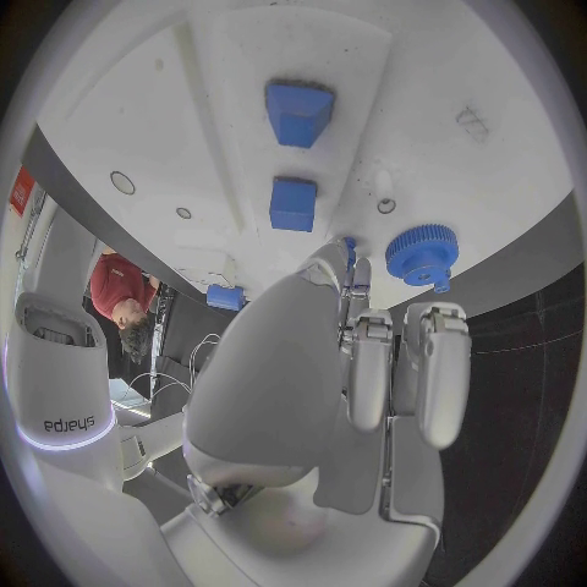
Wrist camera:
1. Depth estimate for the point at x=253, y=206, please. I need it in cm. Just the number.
9.4
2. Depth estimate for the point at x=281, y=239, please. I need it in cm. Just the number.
12.2
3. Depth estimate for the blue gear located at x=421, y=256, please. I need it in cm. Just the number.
9.9
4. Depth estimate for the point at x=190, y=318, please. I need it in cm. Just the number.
107.3
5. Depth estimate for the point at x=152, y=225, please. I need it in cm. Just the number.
11.7
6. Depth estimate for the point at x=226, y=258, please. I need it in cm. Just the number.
16.9
